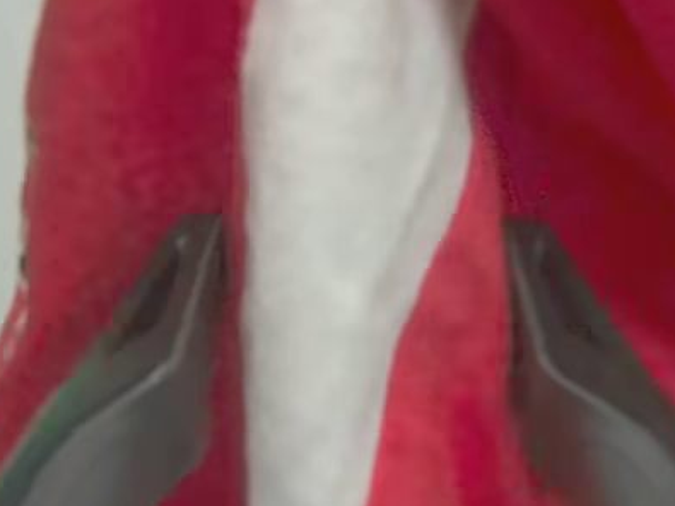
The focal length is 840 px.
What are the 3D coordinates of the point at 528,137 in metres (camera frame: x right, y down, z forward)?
(0.025, -0.015, 0.108)

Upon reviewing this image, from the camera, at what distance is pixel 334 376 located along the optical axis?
0.096 metres

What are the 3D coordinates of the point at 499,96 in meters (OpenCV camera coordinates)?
(0.020, -0.020, 0.105)

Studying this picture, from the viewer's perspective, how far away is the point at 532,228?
0.337 feet

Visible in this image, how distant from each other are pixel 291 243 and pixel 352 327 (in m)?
0.013

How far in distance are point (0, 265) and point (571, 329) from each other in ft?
2.894

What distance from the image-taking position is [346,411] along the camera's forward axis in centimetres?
9.9

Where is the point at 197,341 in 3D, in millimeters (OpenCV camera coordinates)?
(-16, 10, 93)

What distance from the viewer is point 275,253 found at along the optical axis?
9.2 centimetres

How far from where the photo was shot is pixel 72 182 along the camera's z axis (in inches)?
4.14

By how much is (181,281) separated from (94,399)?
19 mm

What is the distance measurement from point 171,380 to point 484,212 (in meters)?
0.043

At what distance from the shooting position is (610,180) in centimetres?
10.9

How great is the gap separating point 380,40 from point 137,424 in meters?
0.046

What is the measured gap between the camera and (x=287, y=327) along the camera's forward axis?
0.308ft

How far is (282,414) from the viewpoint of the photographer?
9.6cm

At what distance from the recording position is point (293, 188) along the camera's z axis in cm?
8.9

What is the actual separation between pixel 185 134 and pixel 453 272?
0.124 ft
